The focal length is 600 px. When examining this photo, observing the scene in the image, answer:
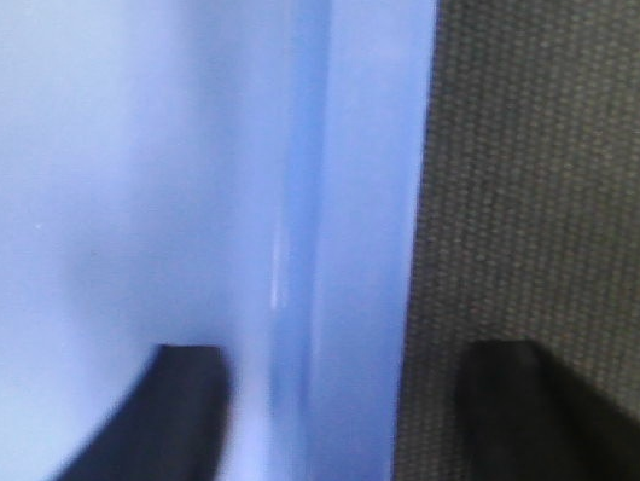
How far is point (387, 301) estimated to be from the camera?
94 mm

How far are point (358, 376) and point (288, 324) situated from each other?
17 millimetres

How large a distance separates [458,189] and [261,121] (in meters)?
0.038

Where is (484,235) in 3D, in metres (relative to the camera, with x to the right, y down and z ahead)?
(0.031, -0.001, 0.111)

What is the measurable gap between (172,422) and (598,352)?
0.080 m

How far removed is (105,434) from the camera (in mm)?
83

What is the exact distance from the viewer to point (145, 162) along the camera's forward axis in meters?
0.102

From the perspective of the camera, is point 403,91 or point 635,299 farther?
point 635,299

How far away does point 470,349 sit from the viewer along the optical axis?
10.6cm

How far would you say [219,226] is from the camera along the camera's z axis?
0.105 m

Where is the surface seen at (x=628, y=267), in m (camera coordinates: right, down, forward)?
(0.058, 0.005, 0.111)

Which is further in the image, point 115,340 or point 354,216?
point 115,340

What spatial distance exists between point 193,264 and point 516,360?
0.188 feet

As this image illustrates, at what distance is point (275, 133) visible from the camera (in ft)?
0.329

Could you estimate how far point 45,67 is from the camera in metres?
0.098

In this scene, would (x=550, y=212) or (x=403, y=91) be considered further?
(x=550, y=212)

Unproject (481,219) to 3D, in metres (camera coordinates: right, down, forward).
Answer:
(0.030, -0.004, 0.110)

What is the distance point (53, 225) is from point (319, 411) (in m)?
0.055

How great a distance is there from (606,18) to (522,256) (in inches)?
1.75

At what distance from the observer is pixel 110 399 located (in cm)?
11.3

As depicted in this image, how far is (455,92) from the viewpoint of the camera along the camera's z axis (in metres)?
0.107
